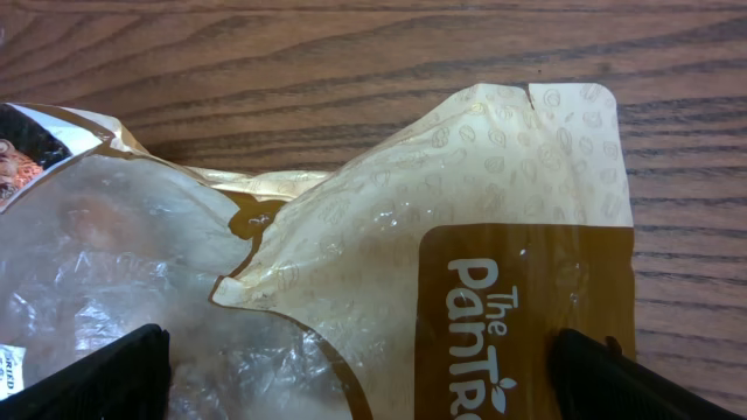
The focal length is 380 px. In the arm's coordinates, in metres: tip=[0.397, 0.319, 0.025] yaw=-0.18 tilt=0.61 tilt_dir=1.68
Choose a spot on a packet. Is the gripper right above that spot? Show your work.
Packet: pixel (362, 268)
Spot straight below the gripper: (389, 327)
Gap right in the picture ≈ -0.003 m
Gap up in the picture ≈ 0.019 m
Picture right, in the arm's axes = (cos(yaw), sin(yaw)) = (cos(-0.18), sin(-0.18)) = (0.984, -0.179)
Picture up, in the arm's axes = (-sin(yaw), cos(yaw)) = (0.179, 0.984)
Move = gap right * picture right + gap up * picture up = -0.003 * (0.984, -0.179) + 0.019 * (0.179, 0.984) = (0.000, 0.019) m
New position = tip + move = (0.397, 0.319) + (0.000, 0.019) = (0.397, 0.338) m
Distance to move = sqrt(0.000^2 + 0.019^2) = 0.019 m
Lined up (within 0.02 m)? 0.019 < 0.02, so yes
